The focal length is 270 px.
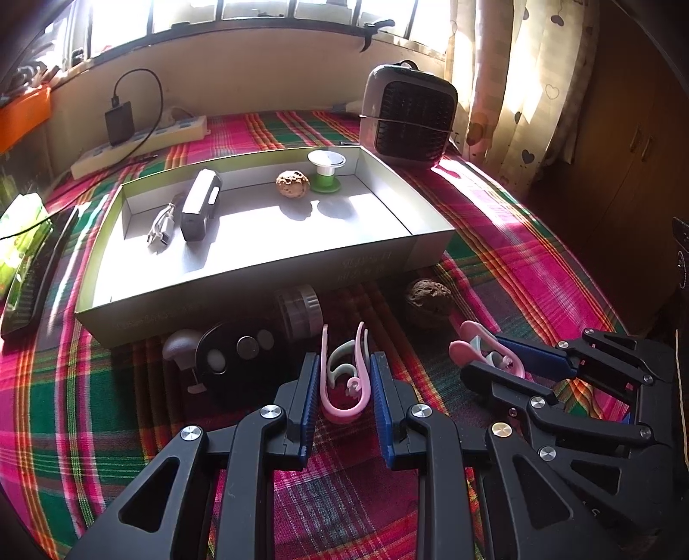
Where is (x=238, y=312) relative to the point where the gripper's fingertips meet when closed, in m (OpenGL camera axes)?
(-0.058, 0.024, -0.008)

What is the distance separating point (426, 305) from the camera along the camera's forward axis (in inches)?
5.65

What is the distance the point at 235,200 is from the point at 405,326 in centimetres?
17.5

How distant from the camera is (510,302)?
0.621ft

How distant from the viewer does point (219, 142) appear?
0.307 metres

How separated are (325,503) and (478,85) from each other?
586mm

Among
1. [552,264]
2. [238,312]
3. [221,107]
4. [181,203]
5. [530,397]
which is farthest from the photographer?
[221,107]

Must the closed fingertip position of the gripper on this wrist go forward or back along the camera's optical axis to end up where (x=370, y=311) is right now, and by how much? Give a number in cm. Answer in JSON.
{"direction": "forward", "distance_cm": 3.1}

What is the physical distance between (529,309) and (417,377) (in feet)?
0.434

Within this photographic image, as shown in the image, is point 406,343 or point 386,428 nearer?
point 386,428

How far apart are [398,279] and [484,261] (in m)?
0.098

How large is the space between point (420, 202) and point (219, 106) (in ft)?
1.538

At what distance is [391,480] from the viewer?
101 millimetres

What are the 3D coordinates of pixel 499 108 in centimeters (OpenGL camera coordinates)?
(30.2, 35.9, -35.7)

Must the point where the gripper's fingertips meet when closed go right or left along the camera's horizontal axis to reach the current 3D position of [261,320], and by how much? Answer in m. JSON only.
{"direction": "left", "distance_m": 0.039}

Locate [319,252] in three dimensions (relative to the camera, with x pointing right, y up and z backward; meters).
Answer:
(-0.013, 0.020, -0.132)

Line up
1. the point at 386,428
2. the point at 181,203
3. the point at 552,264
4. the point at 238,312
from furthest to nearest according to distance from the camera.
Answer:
the point at 552,264
the point at 181,203
the point at 238,312
the point at 386,428

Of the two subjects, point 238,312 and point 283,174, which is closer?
point 238,312

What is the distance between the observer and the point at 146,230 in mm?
174

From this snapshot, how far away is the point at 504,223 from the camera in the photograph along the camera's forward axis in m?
0.276

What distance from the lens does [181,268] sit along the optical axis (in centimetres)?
15.6

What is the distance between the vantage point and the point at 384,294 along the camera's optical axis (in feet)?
0.564

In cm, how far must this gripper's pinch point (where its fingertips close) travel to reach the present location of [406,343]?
4.3

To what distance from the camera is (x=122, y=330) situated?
4.17 inches

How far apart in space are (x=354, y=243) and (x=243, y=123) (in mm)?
405

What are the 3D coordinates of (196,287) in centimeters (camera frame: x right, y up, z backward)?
(-7.0, 0.2, -11.2)

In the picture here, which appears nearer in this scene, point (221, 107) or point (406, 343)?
point (406, 343)
